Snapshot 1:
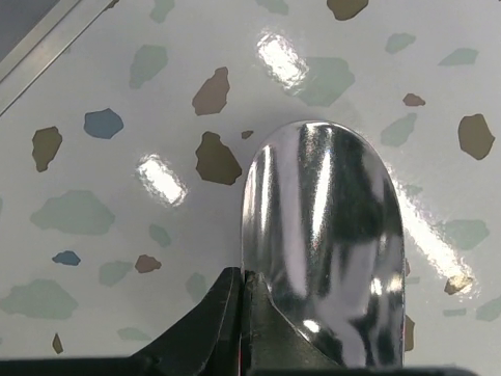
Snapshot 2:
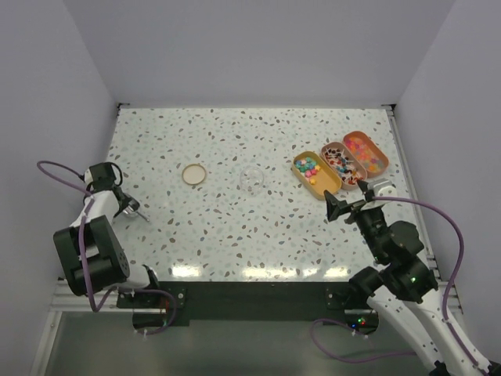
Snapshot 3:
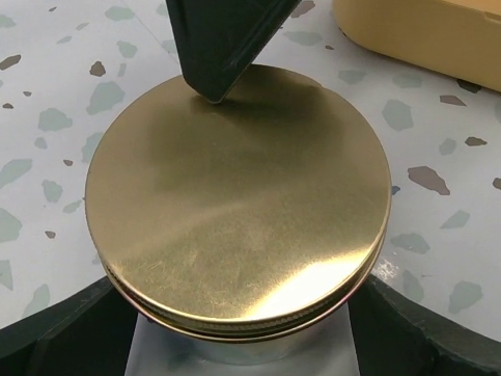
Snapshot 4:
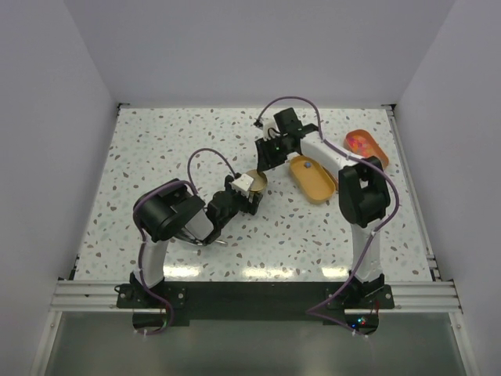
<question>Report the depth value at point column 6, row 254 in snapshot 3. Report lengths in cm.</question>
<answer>17.1 cm.</answer>
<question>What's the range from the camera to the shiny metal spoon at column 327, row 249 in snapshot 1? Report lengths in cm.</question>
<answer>15.6 cm.</answer>
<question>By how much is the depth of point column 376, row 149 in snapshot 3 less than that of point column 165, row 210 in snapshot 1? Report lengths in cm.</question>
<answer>6.1 cm.</answer>
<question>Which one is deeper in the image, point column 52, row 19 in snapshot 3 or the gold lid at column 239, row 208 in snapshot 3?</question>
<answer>Point column 52, row 19 in snapshot 3.</answer>
